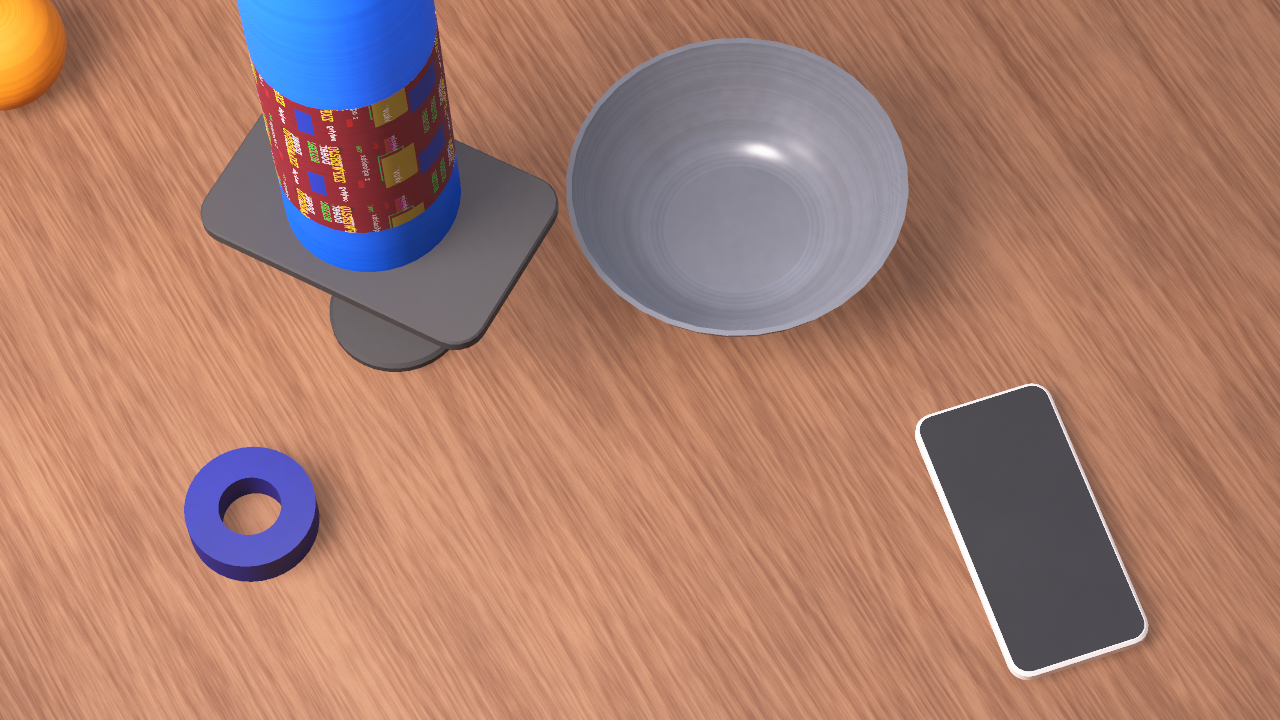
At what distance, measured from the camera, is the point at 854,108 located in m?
1.96

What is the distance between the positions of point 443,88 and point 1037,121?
1.275 feet

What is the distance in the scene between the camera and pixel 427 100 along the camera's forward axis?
173.3cm

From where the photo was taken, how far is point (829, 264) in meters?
1.95

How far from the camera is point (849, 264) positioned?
6.355 ft

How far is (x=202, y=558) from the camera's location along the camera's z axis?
188.8 cm

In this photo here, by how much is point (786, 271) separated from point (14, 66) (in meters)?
0.42

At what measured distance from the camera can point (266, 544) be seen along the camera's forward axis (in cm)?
187.5

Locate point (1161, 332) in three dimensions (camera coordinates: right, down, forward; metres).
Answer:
(0.271, -0.014, 1.936)

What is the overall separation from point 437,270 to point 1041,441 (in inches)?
12.70

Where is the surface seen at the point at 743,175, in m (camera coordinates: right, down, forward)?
(0.055, -0.098, 1.982)

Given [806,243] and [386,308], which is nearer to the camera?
[386,308]

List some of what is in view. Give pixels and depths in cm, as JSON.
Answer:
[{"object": "bowl", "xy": [737, 187], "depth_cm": 197.8}]

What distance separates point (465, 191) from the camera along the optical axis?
1.86 meters

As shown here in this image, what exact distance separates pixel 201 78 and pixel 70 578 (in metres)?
0.30

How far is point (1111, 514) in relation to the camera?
189.0cm
